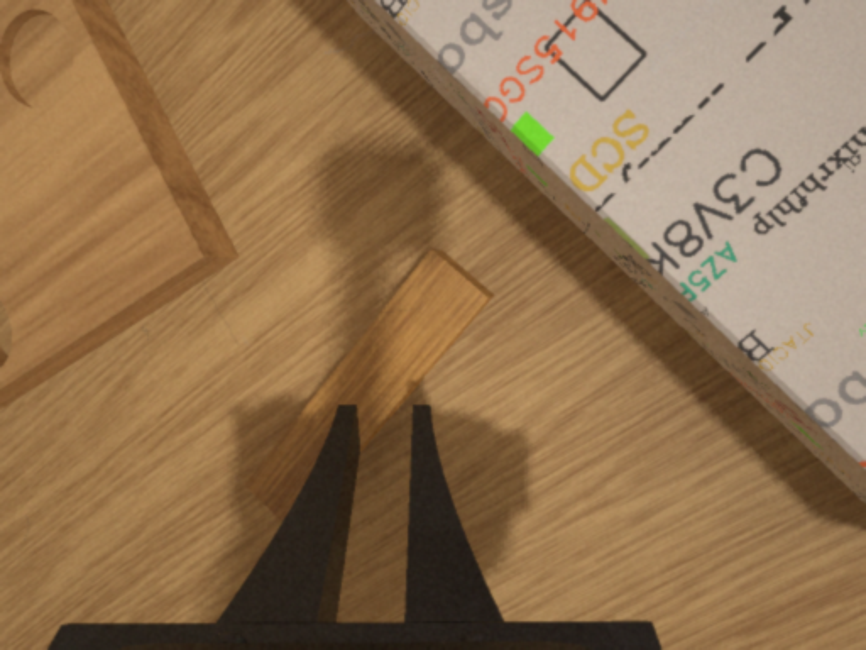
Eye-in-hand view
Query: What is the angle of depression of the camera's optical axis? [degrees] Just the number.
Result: 74
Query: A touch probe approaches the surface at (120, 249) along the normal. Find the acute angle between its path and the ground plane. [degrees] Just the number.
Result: 90
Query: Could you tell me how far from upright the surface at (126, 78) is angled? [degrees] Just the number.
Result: 0
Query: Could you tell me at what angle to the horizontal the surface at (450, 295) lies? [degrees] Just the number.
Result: 0
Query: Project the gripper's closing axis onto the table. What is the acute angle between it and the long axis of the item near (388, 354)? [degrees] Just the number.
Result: 50
